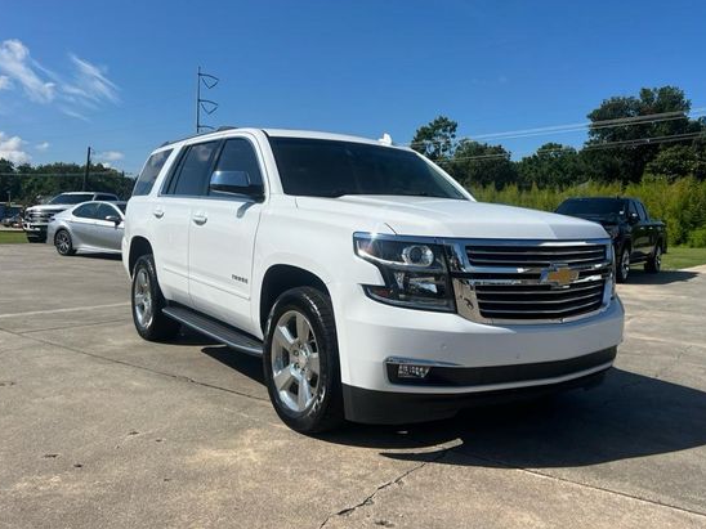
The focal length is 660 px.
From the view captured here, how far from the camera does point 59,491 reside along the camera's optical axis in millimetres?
3278

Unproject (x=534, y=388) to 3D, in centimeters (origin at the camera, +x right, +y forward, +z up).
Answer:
(102, 368, -70)

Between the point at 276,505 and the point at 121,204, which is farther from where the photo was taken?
the point at 121,204

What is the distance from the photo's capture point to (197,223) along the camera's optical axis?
5521mm

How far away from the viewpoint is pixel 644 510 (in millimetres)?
3150

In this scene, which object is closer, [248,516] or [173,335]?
[248,516]

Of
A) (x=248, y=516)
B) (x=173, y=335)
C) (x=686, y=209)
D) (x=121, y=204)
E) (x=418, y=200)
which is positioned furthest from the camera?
(x=686, y=209)

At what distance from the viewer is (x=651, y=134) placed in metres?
69.6

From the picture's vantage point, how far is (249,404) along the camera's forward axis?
472 cm

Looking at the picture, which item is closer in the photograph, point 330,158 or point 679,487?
point 679,487

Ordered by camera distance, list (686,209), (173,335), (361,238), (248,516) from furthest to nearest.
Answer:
(686,209) → (173,335) → (361,238) → (248,516)

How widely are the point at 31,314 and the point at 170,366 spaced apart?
3.45 meters

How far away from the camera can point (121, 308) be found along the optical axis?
904 centimetres

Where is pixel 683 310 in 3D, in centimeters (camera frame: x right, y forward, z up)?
(517, 1013, -73)

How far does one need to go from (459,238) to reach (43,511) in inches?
95.3

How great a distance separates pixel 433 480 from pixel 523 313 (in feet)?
3.40

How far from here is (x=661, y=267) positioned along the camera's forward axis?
1899cm

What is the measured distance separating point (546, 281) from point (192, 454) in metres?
2.24

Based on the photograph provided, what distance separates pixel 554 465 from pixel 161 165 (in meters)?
5.04

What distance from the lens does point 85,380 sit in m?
5.26

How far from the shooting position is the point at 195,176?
237 inches

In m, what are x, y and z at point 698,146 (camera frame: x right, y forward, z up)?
(34.52, 64.56, 11.83)

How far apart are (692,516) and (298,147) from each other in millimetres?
3588
